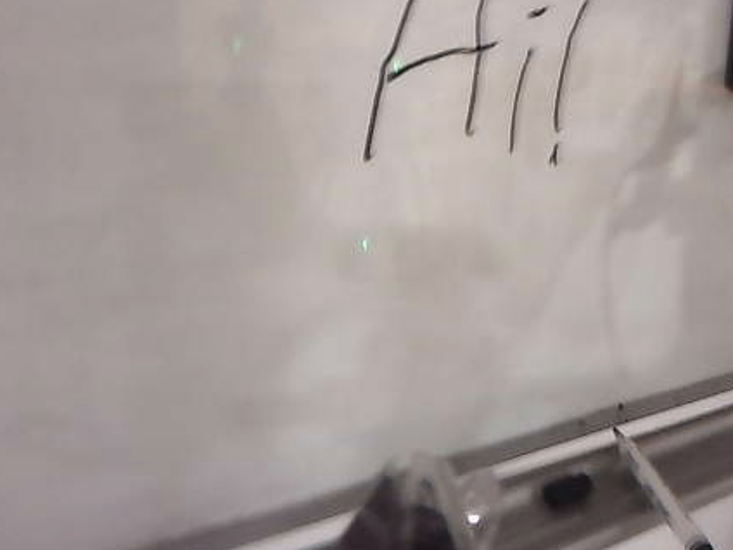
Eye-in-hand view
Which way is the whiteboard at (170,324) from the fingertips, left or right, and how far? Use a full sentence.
Laterally, the whiteboard at (170,324) lies away from the gripper tips by 13.4 cm to the left.
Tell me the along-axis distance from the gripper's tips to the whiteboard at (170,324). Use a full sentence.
The forward offset of the whiteboard at (170,324) from the gripper's fingertips along the gripper's pointing direction is 22.1 cm.
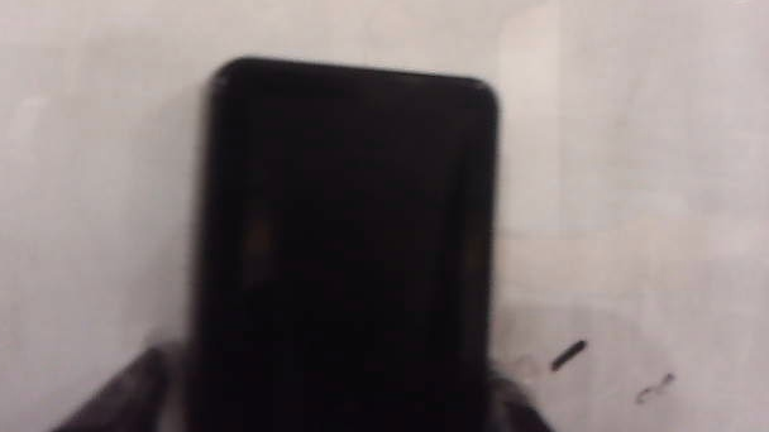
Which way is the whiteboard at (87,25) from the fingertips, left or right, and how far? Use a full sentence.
Laterally, the whiteboard at (87,25) lies away from the gripper tips by 3.9 cm to the left.
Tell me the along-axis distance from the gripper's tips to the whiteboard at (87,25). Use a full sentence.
The forward offset of the whiteboard at (87,25) from the gripper's fingertips along the gripper's pointing direction is 2.9 cm.
